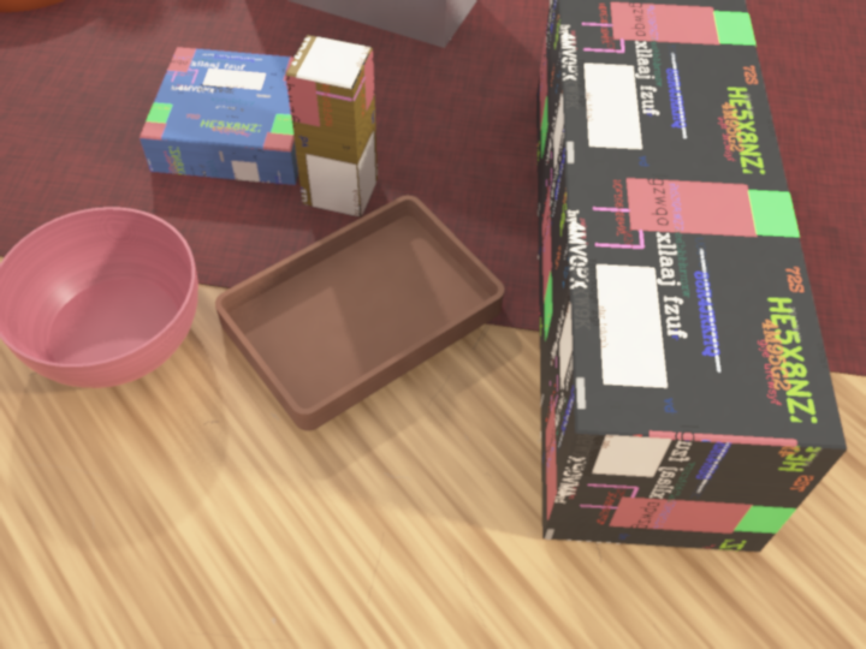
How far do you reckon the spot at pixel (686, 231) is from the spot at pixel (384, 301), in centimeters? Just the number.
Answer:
14.2
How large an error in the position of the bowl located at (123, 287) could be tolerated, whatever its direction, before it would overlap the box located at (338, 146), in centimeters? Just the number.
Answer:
6.7
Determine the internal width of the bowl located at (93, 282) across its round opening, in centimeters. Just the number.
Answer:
7.9
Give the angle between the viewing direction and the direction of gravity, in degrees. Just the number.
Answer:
35
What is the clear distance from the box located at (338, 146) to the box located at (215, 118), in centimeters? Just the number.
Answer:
0.8
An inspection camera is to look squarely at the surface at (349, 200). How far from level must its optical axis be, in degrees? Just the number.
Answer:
0
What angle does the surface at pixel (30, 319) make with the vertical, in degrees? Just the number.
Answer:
31
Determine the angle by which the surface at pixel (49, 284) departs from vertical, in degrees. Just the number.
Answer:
30
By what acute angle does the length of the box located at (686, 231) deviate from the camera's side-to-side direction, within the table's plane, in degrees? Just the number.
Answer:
87
